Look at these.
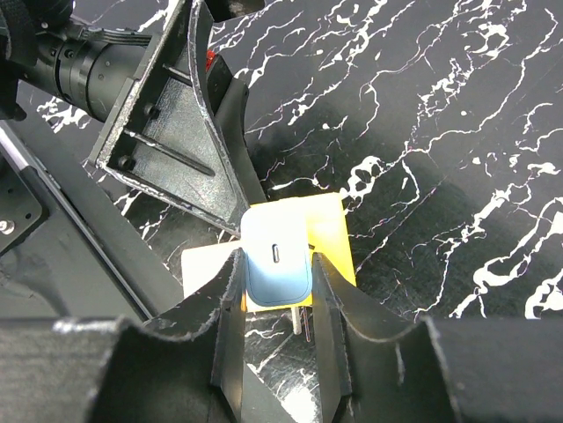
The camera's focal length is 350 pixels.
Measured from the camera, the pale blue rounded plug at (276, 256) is fourteen centimetres away.
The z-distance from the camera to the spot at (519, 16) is thirty-four centimetres.
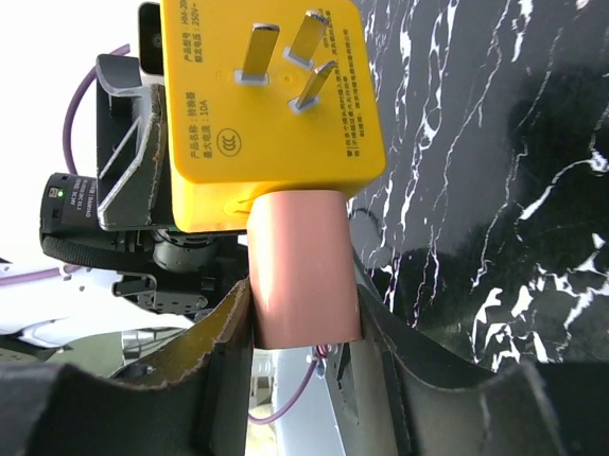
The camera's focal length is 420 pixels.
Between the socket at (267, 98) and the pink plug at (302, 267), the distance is five centimetres.
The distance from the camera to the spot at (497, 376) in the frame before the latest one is three centimetres.
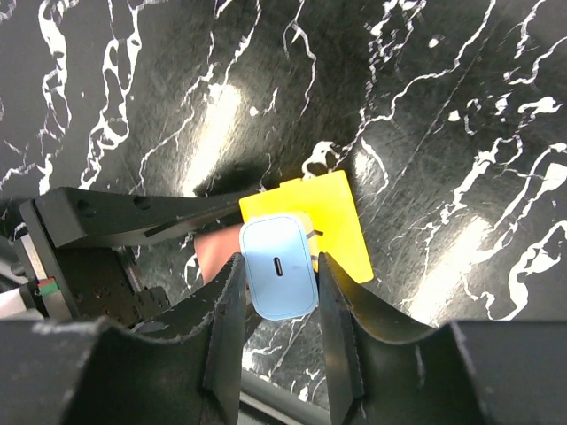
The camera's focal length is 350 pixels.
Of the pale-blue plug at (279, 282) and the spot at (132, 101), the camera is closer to the pale-blue plug at (279, 282).
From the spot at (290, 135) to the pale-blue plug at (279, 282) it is fourteen centimetres.
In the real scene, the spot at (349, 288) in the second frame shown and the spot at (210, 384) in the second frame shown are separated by five centimetres, point to point.
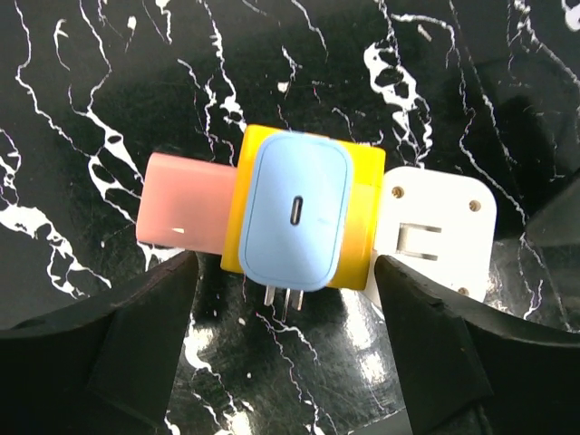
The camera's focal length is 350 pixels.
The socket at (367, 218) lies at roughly fourteen centimetres from the camera.
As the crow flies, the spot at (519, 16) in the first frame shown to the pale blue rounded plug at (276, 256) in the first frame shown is thirty-seven centimetres.
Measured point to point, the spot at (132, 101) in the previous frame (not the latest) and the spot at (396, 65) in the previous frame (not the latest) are nineteen centimetres apart.
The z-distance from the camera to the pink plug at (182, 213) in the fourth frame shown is sixteen centimetres.
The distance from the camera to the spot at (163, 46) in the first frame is seventeen centimetres.
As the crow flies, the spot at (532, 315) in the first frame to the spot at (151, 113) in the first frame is twenty-nine centimetres.
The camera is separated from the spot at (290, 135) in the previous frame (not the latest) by twenty-five centimetres.
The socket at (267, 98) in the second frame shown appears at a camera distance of eleven centimetres.
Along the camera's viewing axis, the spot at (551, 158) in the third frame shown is twenty-three centimetres out.
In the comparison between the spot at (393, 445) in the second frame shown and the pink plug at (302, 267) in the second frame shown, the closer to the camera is the spot at (393, 445) in the second frame shown.
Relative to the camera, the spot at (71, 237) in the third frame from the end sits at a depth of twenty-seven centimetres.
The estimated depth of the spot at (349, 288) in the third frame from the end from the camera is twelve centimetres.
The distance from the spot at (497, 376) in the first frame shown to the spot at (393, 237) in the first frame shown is twenty-seven centimetres.
